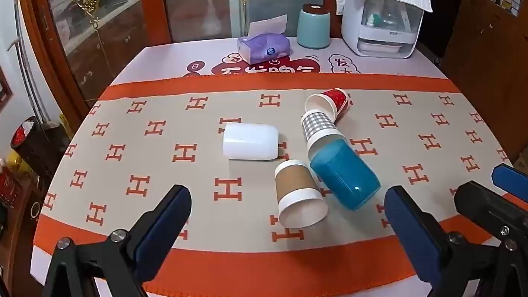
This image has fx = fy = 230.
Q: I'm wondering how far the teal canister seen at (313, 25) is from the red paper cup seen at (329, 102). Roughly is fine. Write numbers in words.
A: three hundred seventy-three millimetres
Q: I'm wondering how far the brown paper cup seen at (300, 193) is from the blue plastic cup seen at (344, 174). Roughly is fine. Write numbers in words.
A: eighty-three millimetres
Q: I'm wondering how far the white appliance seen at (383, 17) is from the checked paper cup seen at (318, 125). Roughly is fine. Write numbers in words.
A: four hundred ninety-nine millimetres
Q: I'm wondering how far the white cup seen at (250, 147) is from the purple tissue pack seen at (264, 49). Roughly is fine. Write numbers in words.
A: three hundred sixty-three millimetres
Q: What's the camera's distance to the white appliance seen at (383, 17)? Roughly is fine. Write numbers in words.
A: six hundred thirty-six millimetres
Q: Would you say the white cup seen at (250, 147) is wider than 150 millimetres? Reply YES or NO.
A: NO
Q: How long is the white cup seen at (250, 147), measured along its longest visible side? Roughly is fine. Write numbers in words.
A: ninety-two millimetres
